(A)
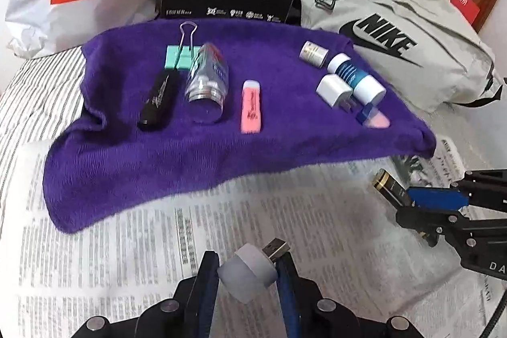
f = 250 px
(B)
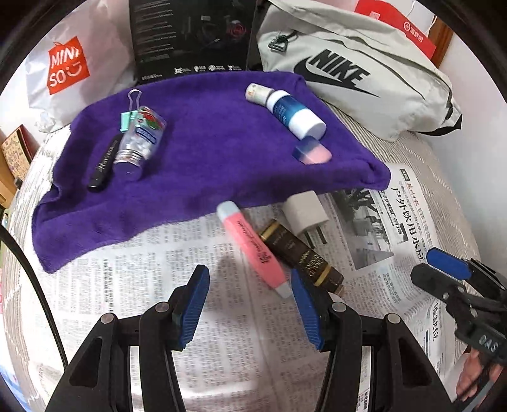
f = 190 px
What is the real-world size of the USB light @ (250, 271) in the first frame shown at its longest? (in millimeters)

~37mm.

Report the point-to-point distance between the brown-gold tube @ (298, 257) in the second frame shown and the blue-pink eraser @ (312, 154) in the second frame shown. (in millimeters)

~106mm.

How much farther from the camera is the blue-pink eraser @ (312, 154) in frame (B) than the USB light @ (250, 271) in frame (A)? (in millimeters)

76mm.

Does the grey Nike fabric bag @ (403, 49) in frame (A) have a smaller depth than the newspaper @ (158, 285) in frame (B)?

Nope.

